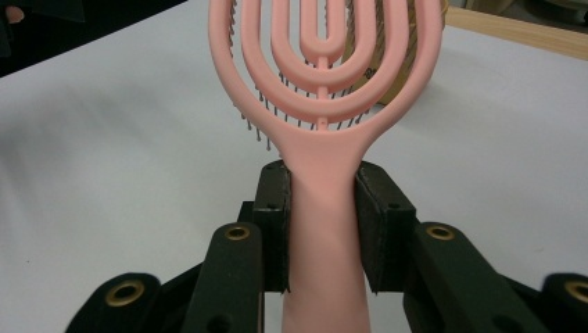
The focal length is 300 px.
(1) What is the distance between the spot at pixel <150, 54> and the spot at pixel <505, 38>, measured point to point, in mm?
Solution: 457 mm
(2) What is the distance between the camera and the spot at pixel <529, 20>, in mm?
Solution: 1441 mm
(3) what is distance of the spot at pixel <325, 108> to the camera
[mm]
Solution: 78 mm
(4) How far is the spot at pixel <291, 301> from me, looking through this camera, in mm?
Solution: 71 mm
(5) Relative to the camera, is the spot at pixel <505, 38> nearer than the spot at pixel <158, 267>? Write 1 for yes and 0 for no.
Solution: 0
